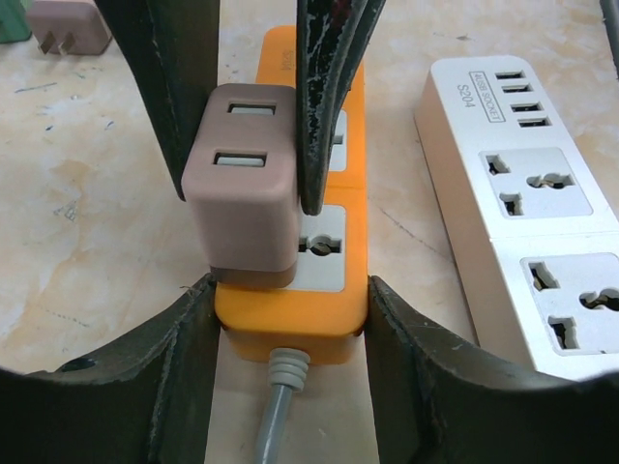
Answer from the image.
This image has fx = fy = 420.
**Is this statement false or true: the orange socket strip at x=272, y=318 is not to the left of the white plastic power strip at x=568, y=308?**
false

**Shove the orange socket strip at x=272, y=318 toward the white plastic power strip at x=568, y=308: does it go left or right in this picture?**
right

